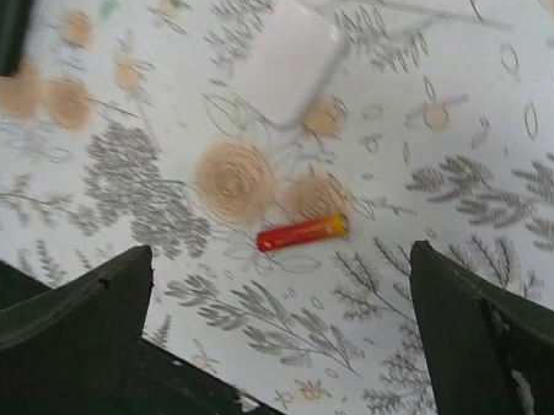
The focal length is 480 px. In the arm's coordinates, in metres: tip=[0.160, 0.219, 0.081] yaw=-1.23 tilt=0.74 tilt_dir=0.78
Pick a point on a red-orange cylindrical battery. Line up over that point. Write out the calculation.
Red-orange cylindrical battery: pixel (327, 227)
Spot straight below the gripper: (342, 207)
Error right in the image ≈ -0.005 m
Error up in the image ≈ -0.008 m
Image right, in the arm's axes = (cos(yaw), sin(yaw)) = (cos(-1.23), sin(-1.23)) = (0.334, -0.942)
Image up, in the arm's axes = (-sin(yaw), cos(yaw)) = (0.942, 0.334)
Move = error right * image right + error up * image up = -0.005 * (0.334, -0.942) + (-0.008) * (0.942, 0.334) = (-0.009, 0.002) m
Goal = tip + move = (0.160, 0.219) + (-0.009, 0.002) = (0.151, 0.221) m
Length of the move = sqrt((-0.009)^2 + 0.002^2) = 0.009 m
Lined up before the move (within 0.02 m)? 0.009 < 0.02, so yes
